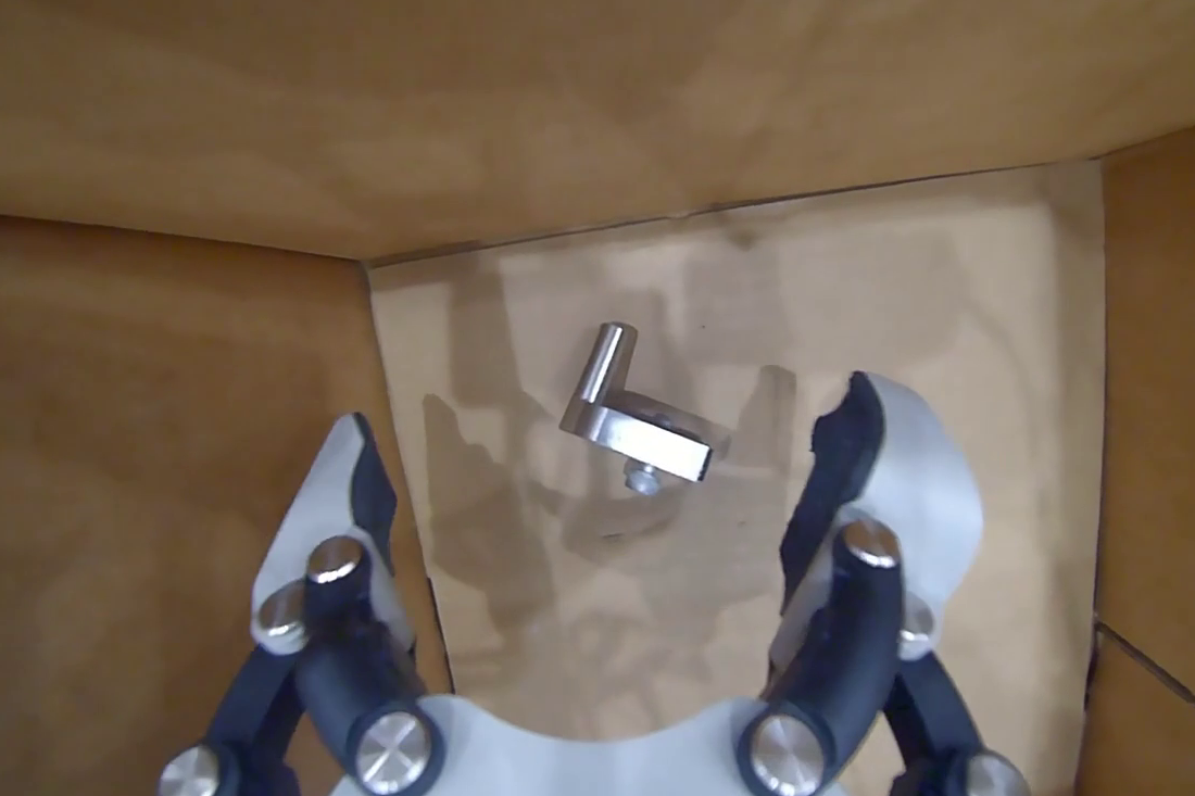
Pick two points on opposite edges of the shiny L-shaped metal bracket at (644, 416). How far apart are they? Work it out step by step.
Physical span ≈ 4.5 cm
Endpoints: (584, 367), (707, 469)
Span in pixels = √((707 − 584)² + (469 − 367)²) = 160 px
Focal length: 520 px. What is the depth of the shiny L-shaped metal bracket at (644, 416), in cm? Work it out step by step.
Distance = focal length × physical span / span in pixels = 520 × 4.5 / 160 = 14.6 cm
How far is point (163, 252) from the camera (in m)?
0.10
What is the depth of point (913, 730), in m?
0.07
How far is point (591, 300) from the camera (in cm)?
15.5
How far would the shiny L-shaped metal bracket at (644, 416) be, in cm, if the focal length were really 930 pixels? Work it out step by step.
Distance = focal length × physical span / span in pixels = 930 × 4.5 / 160 = 26.2 cm
